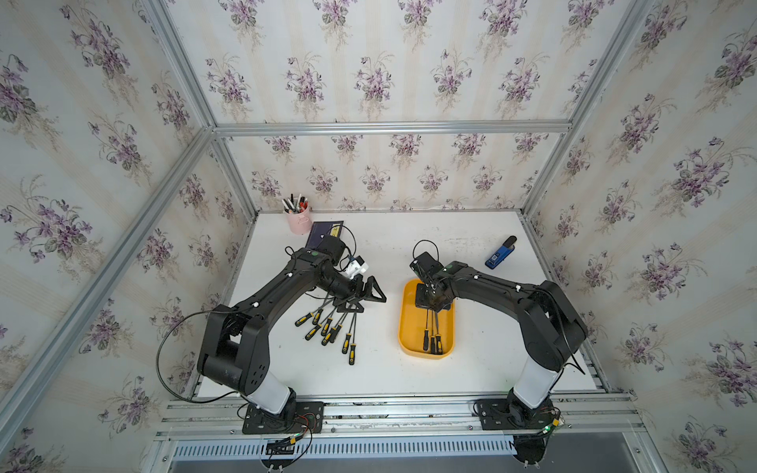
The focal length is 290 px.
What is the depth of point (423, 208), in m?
1.27
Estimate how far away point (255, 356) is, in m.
0.44
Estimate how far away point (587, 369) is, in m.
0.83
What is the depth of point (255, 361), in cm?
44.6
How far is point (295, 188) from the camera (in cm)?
118.3
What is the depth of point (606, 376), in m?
0.86
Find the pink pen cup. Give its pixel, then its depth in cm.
(298, 211), 105.5 cm
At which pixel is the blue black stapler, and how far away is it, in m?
(508, 246), 1.050 m
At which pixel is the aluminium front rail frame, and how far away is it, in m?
(600, 415), 0.766 m
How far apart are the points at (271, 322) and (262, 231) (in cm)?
75.8
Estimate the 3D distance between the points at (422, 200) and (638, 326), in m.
0.80
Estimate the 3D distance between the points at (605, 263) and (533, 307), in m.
0.58
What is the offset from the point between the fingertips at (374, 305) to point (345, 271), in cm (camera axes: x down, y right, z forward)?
-9.6, -7.8, -1.8
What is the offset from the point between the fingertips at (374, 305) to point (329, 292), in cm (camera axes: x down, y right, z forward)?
-5.0, -11.1, -7.2
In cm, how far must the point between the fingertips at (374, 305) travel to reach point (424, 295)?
14.7
